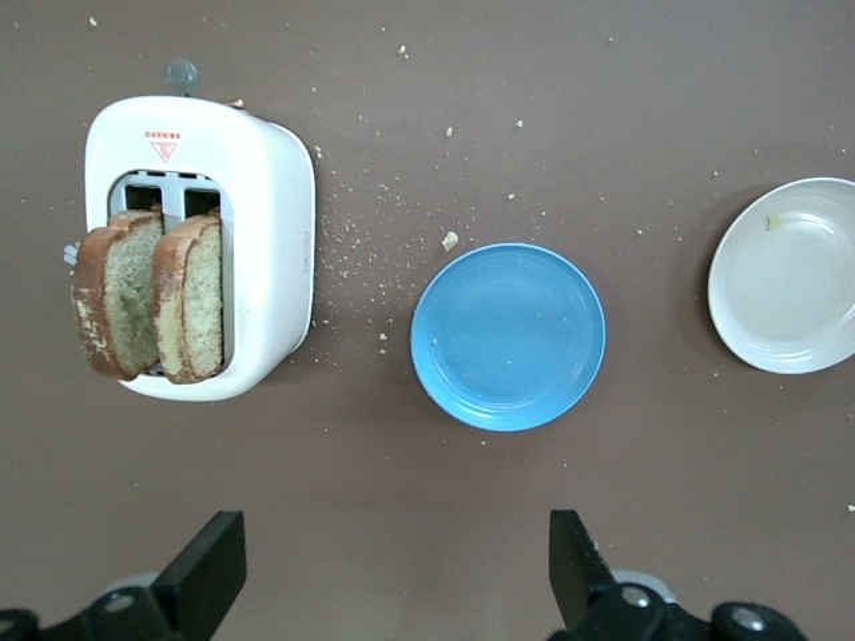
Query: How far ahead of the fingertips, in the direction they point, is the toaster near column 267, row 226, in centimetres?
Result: ~22.3cm
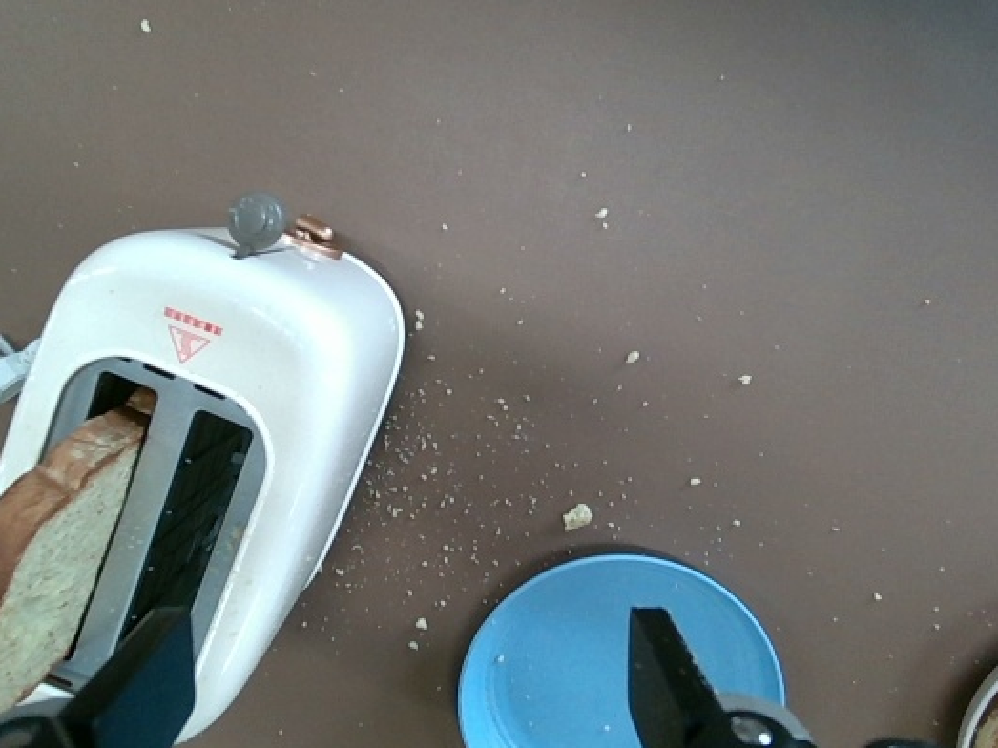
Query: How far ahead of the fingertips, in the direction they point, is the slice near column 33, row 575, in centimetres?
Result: ~8.5cm
